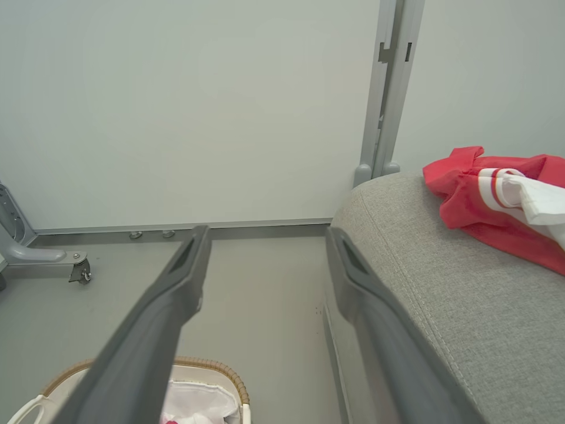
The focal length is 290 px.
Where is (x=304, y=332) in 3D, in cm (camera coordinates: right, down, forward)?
(4.6, 25.6, 61.9)

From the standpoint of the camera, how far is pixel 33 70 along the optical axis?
1.867 feet

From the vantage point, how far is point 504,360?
0.220 meters

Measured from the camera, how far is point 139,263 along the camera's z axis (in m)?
0.795

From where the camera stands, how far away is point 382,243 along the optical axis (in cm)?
35.9

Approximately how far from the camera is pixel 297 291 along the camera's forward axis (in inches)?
28.02

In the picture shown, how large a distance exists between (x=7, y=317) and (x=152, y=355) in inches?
35.49

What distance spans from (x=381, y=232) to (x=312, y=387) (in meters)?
0.338

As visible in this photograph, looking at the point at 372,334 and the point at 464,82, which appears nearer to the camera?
the point at 372,334

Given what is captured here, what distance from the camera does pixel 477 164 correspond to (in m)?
0.383

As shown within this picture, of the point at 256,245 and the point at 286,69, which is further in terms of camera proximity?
the point at 256,245

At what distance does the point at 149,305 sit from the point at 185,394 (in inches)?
17.83

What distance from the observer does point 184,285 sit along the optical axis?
0.268ft

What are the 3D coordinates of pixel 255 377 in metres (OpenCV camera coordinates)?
(-0.051, 0.312, 0.541)

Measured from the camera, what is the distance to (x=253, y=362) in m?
0.564

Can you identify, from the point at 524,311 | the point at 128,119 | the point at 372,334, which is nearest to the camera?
the point at 372,334

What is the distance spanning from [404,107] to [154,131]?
1.918ft

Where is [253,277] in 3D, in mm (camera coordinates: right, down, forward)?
(-75, 169, 749)

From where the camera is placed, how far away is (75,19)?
52.7cm

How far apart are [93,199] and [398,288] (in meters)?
0.792

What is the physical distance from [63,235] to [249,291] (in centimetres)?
65.3

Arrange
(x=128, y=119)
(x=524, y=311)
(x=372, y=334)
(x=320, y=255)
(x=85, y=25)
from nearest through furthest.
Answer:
(x=372, y=334) < (x=524, y=311) < (x=85, y=25) < (x=128, y=119) < (x=320, y=255)

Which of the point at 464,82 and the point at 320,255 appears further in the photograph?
the point at 320,255
